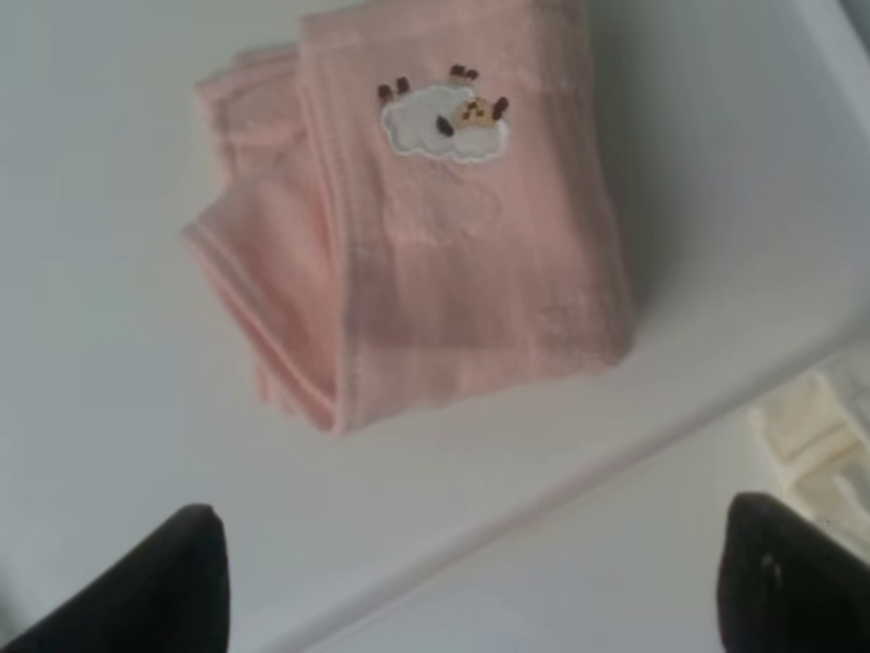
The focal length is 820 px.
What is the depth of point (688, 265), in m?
0.304
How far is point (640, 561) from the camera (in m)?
0.301
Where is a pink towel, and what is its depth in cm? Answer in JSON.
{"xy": [405, 245], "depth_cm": 24.4}
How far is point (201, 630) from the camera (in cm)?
9.9
